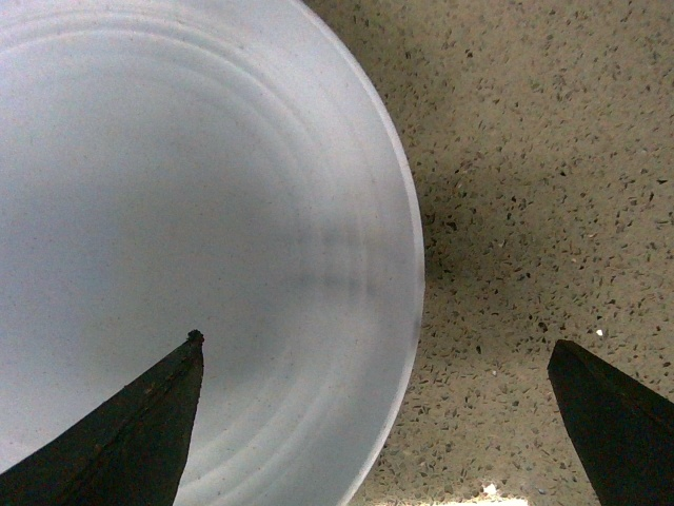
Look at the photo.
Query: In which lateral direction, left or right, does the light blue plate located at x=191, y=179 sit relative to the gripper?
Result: Left.
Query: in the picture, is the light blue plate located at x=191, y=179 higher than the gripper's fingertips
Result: Yes.
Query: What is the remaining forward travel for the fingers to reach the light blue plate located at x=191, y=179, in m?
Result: 0.065 metres.
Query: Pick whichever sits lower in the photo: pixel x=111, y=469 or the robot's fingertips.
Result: Pixel x=111, y=469.
